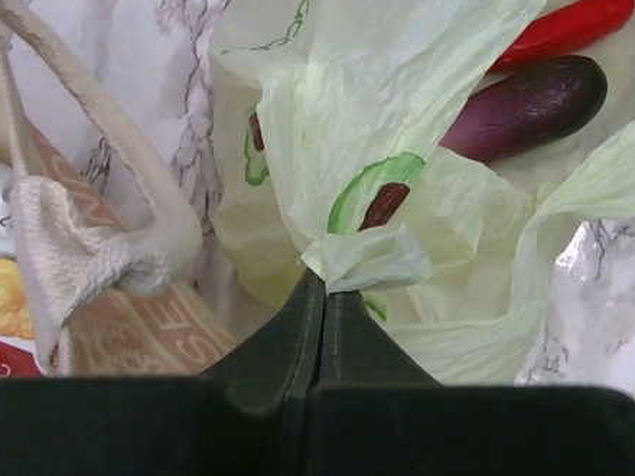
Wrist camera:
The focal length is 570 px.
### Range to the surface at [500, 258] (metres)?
approx. 0.192 metres

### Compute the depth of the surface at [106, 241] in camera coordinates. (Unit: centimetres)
approx. 13.1 centimetres

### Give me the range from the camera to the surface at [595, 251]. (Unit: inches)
approx. 13.0 inches

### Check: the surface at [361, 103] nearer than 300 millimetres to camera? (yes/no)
yes

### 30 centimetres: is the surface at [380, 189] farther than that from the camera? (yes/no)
no

